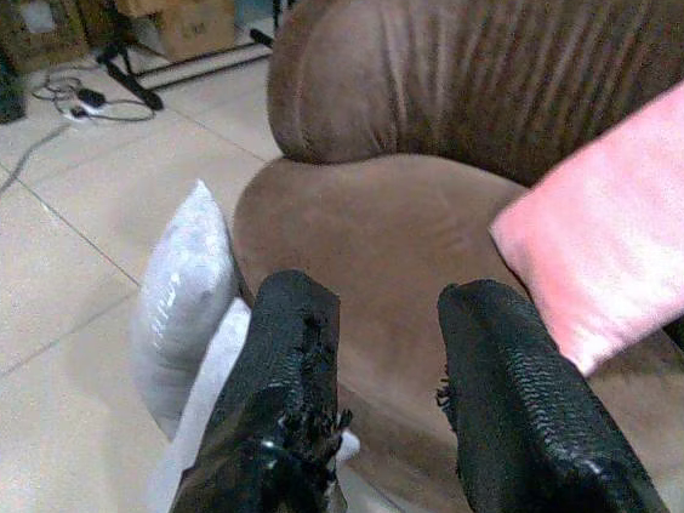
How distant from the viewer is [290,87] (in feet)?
2.623

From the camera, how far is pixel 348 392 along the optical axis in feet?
1.907

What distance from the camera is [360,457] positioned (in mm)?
701

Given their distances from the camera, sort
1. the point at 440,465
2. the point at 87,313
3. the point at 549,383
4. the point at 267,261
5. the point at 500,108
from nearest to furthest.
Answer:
the point at 549,383
the point at 440,465
the point at 267,261
the point at 500,108
the point at 87,313

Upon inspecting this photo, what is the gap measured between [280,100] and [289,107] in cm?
1.9

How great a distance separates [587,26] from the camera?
755 millimetres

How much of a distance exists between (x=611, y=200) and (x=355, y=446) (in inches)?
16.32

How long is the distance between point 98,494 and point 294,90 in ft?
2.448

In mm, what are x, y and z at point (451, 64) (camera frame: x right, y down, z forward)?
(192, -334, 846)

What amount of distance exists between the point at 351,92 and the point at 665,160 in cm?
48.1

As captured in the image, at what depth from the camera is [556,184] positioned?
2.095 feet

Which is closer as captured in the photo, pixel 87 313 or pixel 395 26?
pixel 395 26

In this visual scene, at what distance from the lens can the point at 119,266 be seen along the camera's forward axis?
1199 millimetres

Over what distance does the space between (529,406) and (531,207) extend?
0.649 m

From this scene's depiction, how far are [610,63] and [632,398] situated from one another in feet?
1.644

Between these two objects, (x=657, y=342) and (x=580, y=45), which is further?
(x=580, y=45)

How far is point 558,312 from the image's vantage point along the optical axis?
1.895 feet

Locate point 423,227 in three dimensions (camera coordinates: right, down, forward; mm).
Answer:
(123, -43, 734)

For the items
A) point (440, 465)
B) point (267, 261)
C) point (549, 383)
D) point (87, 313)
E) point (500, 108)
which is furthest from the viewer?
point (87, 313)

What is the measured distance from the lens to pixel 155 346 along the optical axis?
0.777m

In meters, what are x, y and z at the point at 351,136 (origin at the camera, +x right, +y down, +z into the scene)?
(0.016, -0.213, 0.869)

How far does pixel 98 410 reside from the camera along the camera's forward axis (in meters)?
0.935
